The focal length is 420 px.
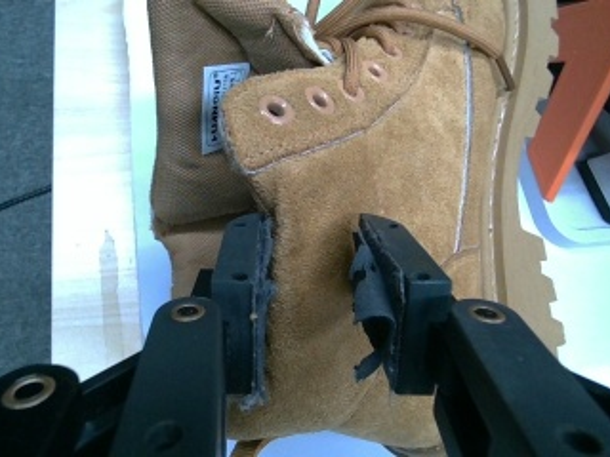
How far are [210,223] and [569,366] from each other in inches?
9.69

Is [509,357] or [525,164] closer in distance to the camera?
[509,357]

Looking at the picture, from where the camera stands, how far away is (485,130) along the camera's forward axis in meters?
0.169

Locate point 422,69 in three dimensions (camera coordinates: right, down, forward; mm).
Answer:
(42, -58, 152)

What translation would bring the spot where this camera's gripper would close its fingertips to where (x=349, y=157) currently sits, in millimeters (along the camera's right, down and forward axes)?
(11, -28, 6)

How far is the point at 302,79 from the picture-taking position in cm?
11.3

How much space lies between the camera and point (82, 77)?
26.5cm

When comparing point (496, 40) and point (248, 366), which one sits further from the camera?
point (496, 40)

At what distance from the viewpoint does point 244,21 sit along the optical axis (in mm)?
109

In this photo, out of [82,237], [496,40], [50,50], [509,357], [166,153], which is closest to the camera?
[509,357]

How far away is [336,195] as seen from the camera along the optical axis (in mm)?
115

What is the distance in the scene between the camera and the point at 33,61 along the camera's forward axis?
3.009ft

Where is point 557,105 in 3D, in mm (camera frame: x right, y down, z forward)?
(158, -77, 269)

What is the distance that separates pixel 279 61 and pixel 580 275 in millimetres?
267

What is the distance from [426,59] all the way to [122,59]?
213 mm

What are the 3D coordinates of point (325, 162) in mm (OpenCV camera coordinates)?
(5, -18, 112)

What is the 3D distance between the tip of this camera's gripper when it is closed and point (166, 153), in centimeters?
5.6

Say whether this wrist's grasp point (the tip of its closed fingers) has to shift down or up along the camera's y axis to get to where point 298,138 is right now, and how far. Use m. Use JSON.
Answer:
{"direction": "up", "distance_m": 0.031}

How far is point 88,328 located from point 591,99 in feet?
1.025

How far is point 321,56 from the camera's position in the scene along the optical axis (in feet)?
0.405

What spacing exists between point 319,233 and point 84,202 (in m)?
0.189

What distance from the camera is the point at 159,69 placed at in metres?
0.126

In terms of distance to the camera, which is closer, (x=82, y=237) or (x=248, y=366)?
(x=248, y=366)

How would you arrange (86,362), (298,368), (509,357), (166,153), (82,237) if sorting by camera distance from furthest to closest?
(82,237) → (86,362) → (166,153) → (298,368) → (509,357)

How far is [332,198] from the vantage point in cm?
11.3

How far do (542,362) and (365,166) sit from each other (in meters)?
0.075

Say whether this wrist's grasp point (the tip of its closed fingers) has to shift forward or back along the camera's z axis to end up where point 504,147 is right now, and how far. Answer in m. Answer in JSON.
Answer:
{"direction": "forward", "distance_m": 0.060}
